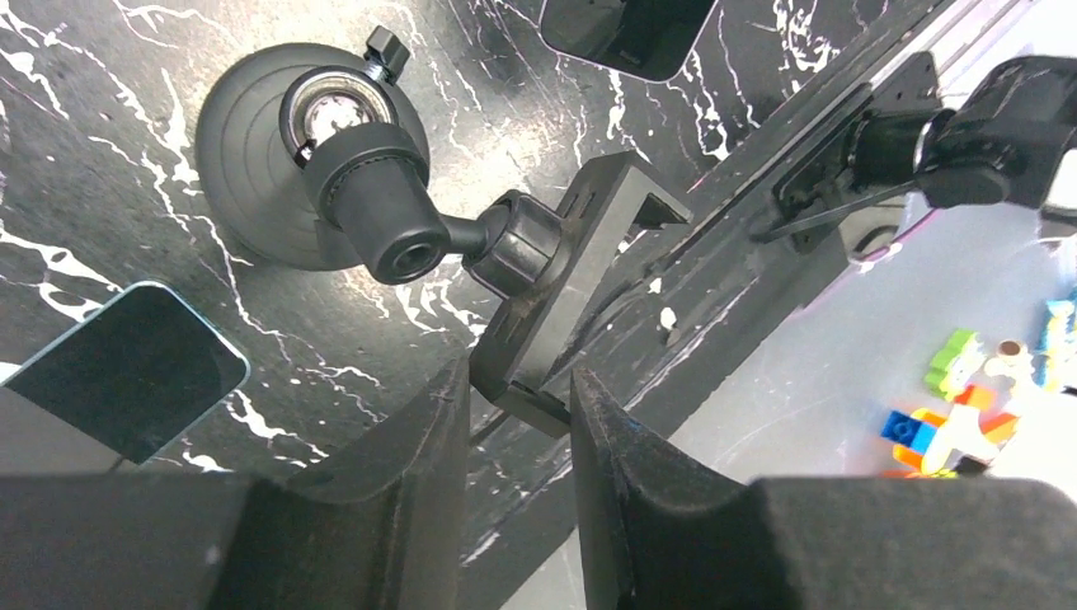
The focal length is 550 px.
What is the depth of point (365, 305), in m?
0.316
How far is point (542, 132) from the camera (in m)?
0.338
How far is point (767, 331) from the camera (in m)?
0.467
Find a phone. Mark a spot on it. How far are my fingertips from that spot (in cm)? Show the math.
Where the fingertips would meet: at (520, 376), depth: about 14.9 cm
Phone: at (140, 369), depth: about 27.2 cm
Forward = object depth - fingertip depth = 27.2 - 14.9 = 12.3 cm
Right of the fingertips: about -19.1 cm
Down from the fingertips: about 1.1 cm
Total distance = sqrt(forward^2 + right^2 + down^2) = sqrt(12.3^2 + (-19.1)^2 + 1.1^2) = 22.7 cm
